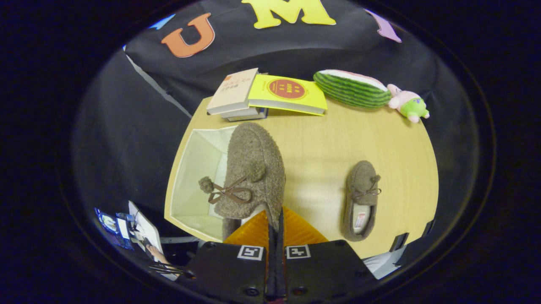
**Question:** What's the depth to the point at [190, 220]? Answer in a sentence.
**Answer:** Its depth is about 10.5 inches.

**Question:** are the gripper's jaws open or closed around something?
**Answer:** they look closed on a brown shoe.

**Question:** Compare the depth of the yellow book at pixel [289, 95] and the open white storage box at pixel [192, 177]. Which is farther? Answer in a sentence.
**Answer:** The yellow book, it's more distant.

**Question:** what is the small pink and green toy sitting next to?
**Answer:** it's next to the watermelon slice plush.

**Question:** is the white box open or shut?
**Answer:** the white box is open at the top.

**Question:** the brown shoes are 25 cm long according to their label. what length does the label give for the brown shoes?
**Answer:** 25 cm

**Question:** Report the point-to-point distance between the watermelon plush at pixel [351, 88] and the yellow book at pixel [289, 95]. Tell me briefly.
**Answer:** Best guess: 8.5 inches.

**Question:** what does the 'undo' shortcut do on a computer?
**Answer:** reverses your last action

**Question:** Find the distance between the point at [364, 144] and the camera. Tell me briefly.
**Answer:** About 15.1 inches.

